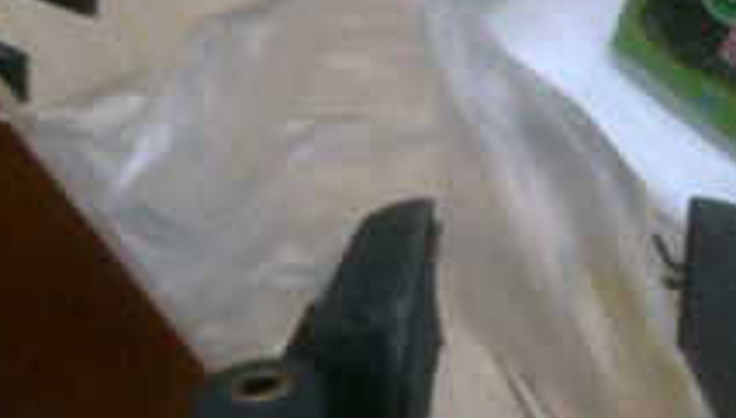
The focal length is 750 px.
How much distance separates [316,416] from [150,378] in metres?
0.143

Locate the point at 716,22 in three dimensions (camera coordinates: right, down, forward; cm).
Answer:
(15.9, -8.5, 32.2)

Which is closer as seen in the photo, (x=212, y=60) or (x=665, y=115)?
(x=212, y=60)

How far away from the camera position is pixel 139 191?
0.801ft

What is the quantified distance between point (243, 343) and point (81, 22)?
0.953ft

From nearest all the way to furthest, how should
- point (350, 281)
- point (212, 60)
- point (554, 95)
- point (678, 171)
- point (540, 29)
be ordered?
point (350, 281), point (554, 95), point (212, 60), point (678, 171), point (540, 29)

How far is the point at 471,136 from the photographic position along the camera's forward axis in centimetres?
20.8

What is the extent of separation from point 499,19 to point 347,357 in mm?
385

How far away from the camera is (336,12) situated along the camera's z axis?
0.823 ft

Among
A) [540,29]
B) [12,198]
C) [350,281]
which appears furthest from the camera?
[540,29]

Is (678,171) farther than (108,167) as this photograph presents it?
Yes

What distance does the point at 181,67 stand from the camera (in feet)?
0.816

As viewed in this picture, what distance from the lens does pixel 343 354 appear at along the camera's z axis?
0.073 meters

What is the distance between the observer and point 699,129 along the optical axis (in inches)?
13.64

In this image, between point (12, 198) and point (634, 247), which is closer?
point (12, 198)

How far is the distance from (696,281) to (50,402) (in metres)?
0.149

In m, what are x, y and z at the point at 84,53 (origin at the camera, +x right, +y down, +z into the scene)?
(-0.166, -0.093, 0.483)

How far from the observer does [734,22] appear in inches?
12.38

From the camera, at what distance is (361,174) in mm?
303

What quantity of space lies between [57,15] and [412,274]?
493mm

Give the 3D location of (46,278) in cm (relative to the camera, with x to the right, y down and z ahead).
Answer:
(-6.3, 1.4, 16.3)

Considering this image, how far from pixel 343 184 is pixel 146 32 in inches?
9.59

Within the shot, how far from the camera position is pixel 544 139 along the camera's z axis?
196 mm
